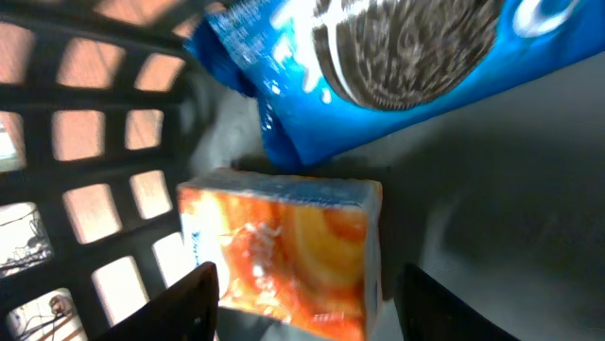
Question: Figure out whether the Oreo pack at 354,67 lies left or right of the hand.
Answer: right

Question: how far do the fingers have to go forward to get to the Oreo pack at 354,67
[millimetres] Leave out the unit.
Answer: 5

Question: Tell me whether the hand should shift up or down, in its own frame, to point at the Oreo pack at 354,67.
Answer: up

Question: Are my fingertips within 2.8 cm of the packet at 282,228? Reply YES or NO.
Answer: YES

